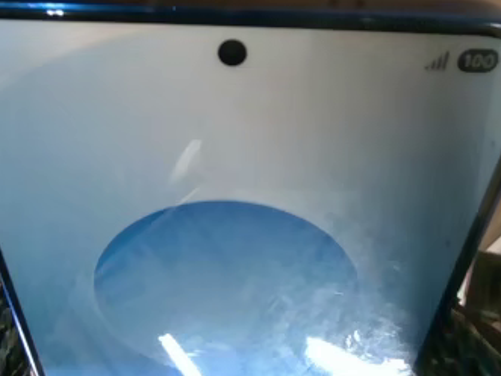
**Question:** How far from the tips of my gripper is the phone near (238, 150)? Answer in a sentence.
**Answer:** Measured at the fingertips, my distance to the phone near (238, 150) is 4.3 cm.

